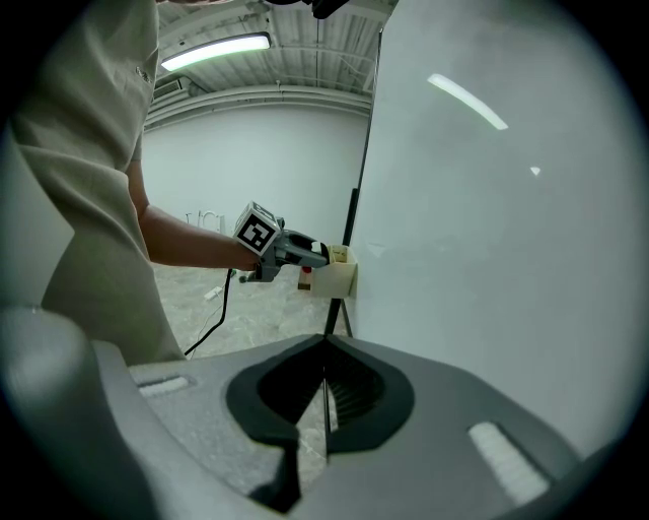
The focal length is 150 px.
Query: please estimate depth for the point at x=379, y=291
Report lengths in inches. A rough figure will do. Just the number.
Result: 9
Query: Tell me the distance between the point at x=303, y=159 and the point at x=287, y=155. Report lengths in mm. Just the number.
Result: 259
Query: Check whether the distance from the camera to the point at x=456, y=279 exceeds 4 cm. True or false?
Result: True.
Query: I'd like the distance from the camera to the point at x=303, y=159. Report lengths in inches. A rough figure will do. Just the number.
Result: 82
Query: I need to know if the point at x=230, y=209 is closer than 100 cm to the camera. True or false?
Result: False.
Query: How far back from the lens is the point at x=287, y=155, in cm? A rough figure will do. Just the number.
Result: 203
